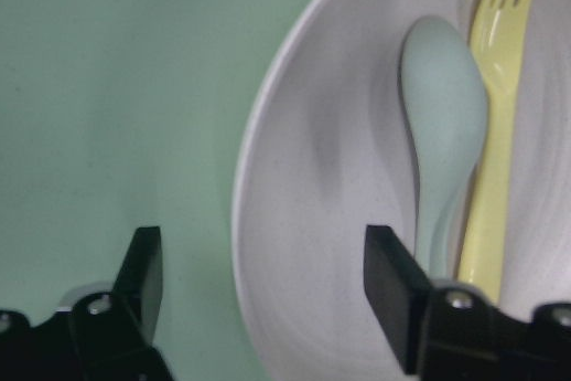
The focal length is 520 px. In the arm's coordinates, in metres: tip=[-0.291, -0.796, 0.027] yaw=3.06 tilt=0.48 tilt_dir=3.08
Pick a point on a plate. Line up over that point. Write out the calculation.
Plate: at (326, 163)
Where the gripper would land: (247, 240)
Offset right in the image ≈ 0.033 m
Offset up in the image ≈ 0.021 m
Image right, in the arm's axes = (cos(yaw), sin(yaw)) = (cos(3.06), sin(3.06)) = (-0.997, 0.082)
Image up, in the arm's axes = (-sin(yaw), cos(yaw)) = (-0.082, -0.997)
Move = offset right × image right + offset up × image up = 0.033 × (-0.997, 0.082) + 0.021 × (-0.082, -0.997) = (-0.035, -0.018) m
Target = tip + move = (-0.291, -0.796) + (-0.035, -0.018) = (-0.326, -0.814) m
Distance to move = √((-0.035)² + (-0.018)²) = 0.039 m
Lined up already (within 0.02 m)? 0.039 ≥ 0.02, so no
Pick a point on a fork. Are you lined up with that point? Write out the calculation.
Fork: at (498, 28)
Where the gripper would land: (247, 240)
Offset right in the image ≈ 0.109 m
Offset up in the image ≈ 0.066 m
Image right, in the arm's axes = (cos(yaw), sin(yaw)) = (cos(3.06), sin(3.06)) = (-0.997, 0.082)
Image up, in the arm's axes = (-sin(yaw), cos(yaw)) = (-0.082, -0.997)
Move = offset right × image right + offset up × image up = 0.109 × (-0.997, 0.082) + 0.066 × (-0.082, -0.997) = (-0.114, -0.057) m
Target = tip + move = (-0.291, -0.796) + (-0.114, -0.057) = (-0.405, -0.853) m
Distance to move = √((-0.114)² + (-0.057)²) = 0.127 m
Lined up (within 0.02 m)? 0.127 ≥ 0.02, so no
